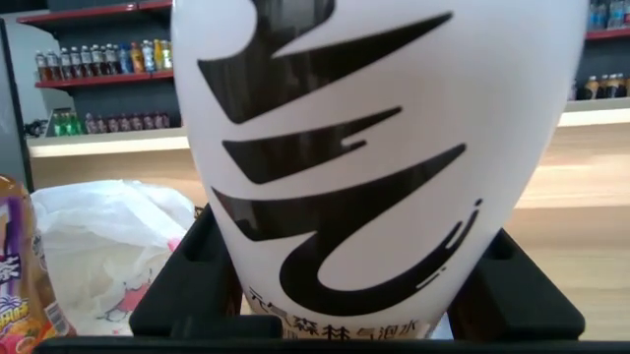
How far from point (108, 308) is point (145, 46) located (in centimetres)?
177.6

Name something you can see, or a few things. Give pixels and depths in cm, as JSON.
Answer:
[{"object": "white bottle", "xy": [374, 168], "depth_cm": 5.3}]

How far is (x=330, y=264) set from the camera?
0.064 meters

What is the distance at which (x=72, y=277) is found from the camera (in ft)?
1.277

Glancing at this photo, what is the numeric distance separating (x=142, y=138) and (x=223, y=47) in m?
0.549

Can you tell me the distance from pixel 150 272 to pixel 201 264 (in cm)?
38.4

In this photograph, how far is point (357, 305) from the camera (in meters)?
0.070

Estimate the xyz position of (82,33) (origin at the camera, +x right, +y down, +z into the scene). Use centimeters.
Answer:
(-134.6, -83.1, 185.2)

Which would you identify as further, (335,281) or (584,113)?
(584,113)

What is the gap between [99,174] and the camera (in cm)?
60.5

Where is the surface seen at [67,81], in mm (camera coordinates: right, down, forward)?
(-1389, -541, 1797)

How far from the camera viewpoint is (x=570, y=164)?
49.8 centimetres

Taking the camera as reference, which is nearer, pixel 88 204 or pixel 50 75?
pixel 88 204

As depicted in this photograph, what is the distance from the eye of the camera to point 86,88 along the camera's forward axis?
1815 mm

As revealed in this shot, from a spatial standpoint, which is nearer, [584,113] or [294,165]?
[294,165]

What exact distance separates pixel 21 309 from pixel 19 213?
8.0cm

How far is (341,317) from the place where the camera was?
73 millimetres

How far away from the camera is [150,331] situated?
0.207 feet
